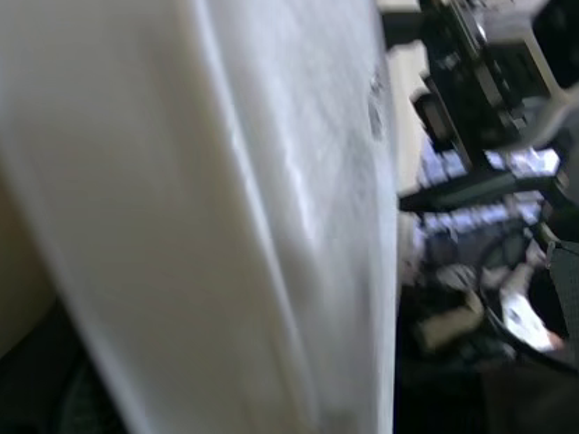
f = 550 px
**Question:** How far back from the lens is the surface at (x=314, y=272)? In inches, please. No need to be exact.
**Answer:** 3 inches

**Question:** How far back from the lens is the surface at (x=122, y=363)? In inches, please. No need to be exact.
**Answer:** 3 inches

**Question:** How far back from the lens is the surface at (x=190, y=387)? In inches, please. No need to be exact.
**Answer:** 3 inches

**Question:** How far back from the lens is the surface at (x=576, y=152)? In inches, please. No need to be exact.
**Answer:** 12 inches

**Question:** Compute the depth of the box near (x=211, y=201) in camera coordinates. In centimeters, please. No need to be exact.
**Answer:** 6 centimeters

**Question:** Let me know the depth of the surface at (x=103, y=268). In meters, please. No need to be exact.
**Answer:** 0.06 meters

